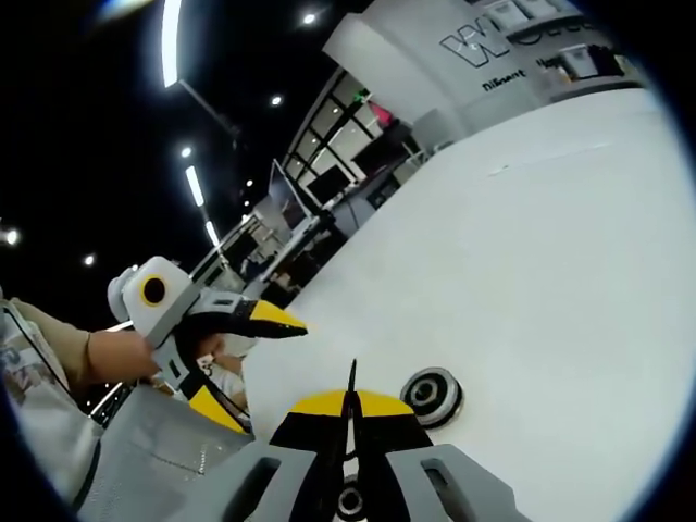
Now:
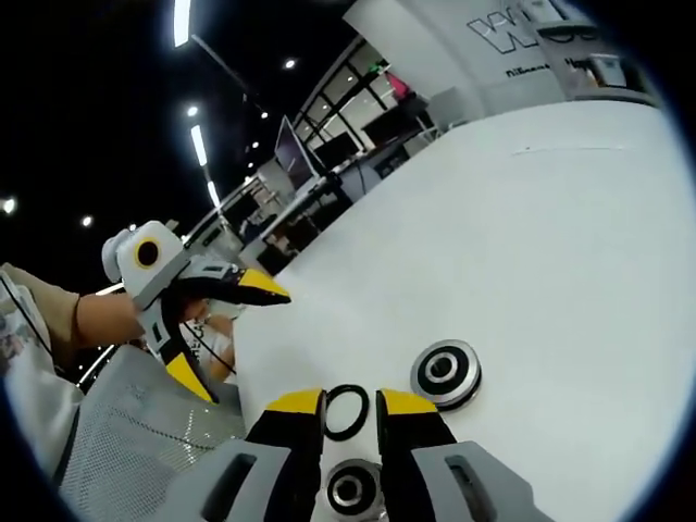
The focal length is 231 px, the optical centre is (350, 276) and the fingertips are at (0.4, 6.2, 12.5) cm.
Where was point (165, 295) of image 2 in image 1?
[178, 331]
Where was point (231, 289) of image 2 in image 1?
[242, 324]
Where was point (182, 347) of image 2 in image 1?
[203, 380]
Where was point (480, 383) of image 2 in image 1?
[460, 401]
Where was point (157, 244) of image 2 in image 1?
[163, 280]
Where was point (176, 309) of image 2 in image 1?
[191, 345]
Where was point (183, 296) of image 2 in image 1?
[195, 332]
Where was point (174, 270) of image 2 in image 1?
[184, 305]
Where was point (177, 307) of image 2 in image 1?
[191, 343]
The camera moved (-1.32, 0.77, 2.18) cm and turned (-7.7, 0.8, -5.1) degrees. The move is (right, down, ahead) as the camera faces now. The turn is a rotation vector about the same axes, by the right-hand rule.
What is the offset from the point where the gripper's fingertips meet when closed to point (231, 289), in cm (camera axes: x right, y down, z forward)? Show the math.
Same point in image 1: (242, 324)
Lens distortion: small
Corrected for the turn = (242, 324) rotated by (7.7, -0.8, 5.1) degrees = (237, 283)
Shift in x = 237 − 231 = 6 px, too small to triangulate
Depth ≈ 17.8 cm
Right of the camera ≈ -10.2 cm
Down from the camera ≈ 1.1 cm
Offset = (right, down, depth) − fingertips = (-10.2, 1.1, 17.8) − (0.4, 6.2, 12.5) = (-10.6, -5.1, 5.3) cm
Would closing now pinch that exact spot? no
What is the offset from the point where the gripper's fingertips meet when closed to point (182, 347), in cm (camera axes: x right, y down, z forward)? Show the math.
Same point in image 1: (203, 380)
Lens distortion: too large to triangulate
Depth ≈ 13.6 cm
Right of the camera ≈ -12.9 cm
Down from the camera ≈ 5.4 cm
Offset = (right, down, depth) − fingertips = (-12.9, 5.4, 13.6) − (0.4, 6.2, 12.5) = (-13.3, -0.8, 1.1) cm
Would closing now pinch that exact spot? no
